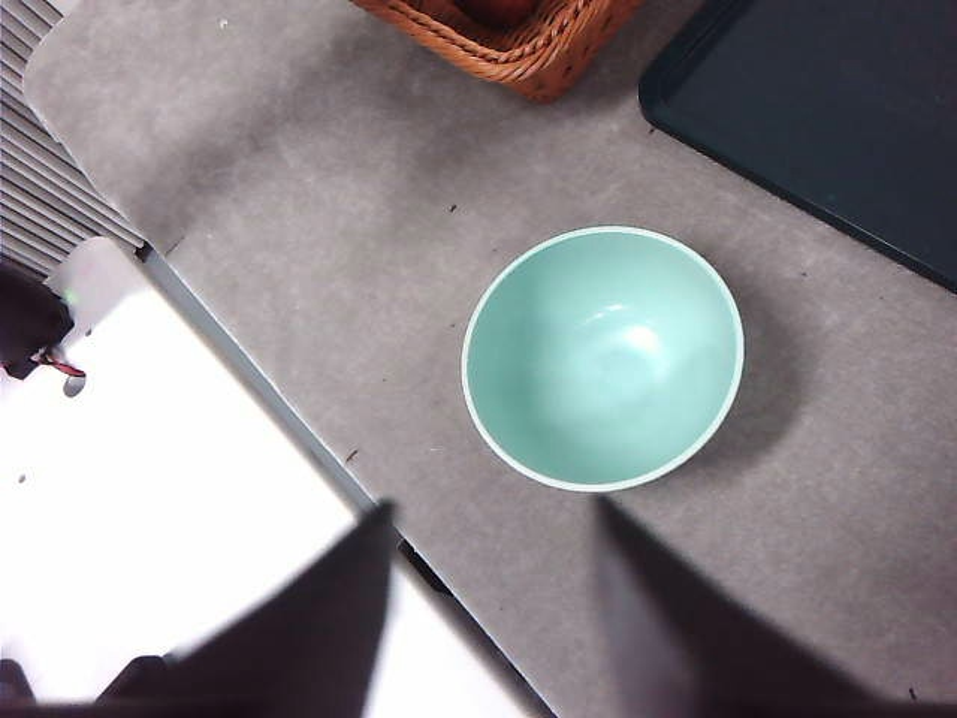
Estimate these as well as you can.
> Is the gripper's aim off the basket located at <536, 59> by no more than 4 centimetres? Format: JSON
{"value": false}
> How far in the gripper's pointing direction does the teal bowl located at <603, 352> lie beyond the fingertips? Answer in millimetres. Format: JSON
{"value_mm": 217}
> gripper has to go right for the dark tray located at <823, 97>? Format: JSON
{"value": true}
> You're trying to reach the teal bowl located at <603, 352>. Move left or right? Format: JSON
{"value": "right"}
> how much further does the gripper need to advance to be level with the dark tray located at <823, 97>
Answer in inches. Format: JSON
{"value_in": 10.5}
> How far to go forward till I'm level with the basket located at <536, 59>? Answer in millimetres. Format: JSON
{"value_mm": 273}
